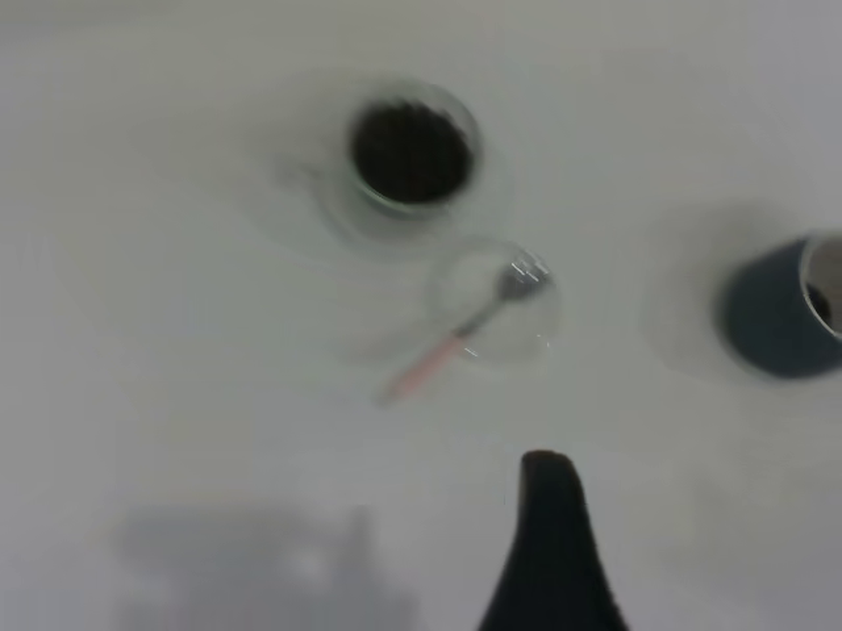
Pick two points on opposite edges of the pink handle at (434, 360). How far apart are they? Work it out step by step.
Actual size ~ 6.4 cm
Edges: (387, 400), (460, 338)
Size in pixels = sqrt((460 - 387)**2 + (400 - 338)**2) = 96 px
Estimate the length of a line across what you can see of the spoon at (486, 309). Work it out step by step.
Actual size ~ 14.3 cm
Edges: (384, 395), (543, 263)
Size in pixels = sqrt((543 - 384)**2 + (395 - 263)**2) = 207 px
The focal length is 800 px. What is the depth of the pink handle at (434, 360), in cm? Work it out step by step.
Depth = focal length * actual size / size in pixels = 800 * 6.4 / 96 = 53.3 cm
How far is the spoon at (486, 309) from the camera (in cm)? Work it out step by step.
Depth = focal length * actual size / size in pixels = 800 * 14.3 / 207 = 55.3 cm
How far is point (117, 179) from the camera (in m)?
0.517
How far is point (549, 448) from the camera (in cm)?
51.7
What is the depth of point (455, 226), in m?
0.549
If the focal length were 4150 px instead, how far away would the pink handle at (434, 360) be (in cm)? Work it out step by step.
Depth = focal length * actual size / size in pixels = 4150 * 6.4 / 96 = 276.7 cm
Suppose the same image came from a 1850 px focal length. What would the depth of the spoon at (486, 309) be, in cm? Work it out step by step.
Depth = focal length * actual size / size in pixels = 1850 * 14.3 / 207 = 127.8 cm
